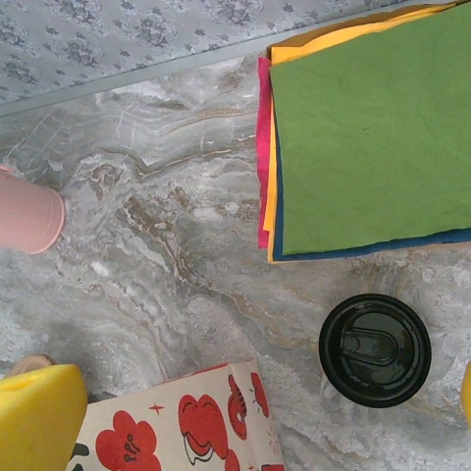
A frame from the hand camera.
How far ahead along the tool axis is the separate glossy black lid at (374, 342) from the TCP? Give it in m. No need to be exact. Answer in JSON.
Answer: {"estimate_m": 0.19}
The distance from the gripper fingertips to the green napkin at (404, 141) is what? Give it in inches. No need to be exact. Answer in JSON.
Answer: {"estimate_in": 11}
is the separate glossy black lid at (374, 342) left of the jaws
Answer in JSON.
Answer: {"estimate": false}
